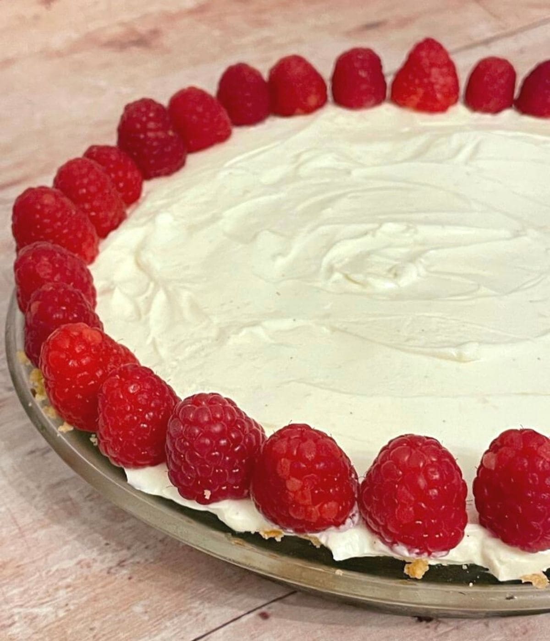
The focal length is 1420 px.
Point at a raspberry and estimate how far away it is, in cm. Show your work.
Position in the image: (415, 495)
Endpoints: (396, 437), (434, 552)
Apparent size = √((434 - 396)² + (552 - 437)²) = 121 px
True size ≈ 2.3 cm
Distance from the camera = focal length × true size / apparent size = 1420 × 2.3 / 121 = 27.0 cm
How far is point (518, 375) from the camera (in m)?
0.312
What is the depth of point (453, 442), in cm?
29.8
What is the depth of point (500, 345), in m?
0.318
